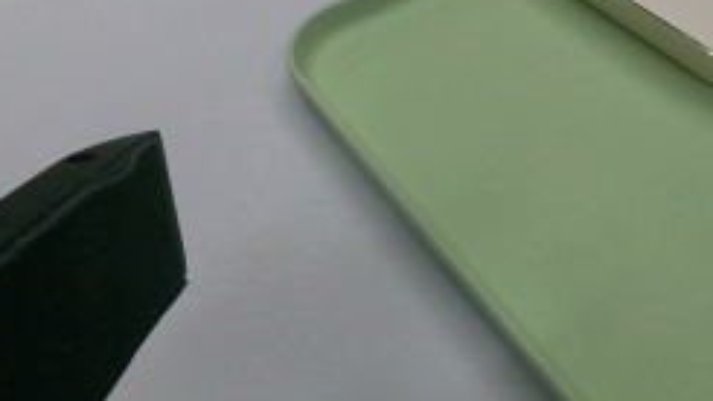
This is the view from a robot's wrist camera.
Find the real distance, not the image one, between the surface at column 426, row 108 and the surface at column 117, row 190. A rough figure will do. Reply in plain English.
17 cm or so.
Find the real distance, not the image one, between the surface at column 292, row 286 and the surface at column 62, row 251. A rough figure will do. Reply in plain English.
13 cm or so.
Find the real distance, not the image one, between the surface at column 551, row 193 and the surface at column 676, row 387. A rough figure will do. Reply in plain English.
7 cm or so.
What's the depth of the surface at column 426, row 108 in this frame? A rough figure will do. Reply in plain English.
I'd say 24 cm.
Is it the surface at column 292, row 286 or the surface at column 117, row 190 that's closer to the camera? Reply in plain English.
It looks like the surface at column 117, row 190 is nearer.
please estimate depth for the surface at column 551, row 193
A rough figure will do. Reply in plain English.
It's 21 cm away.
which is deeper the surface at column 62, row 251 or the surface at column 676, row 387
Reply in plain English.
The surface at column 676, row 387, it's more distant.
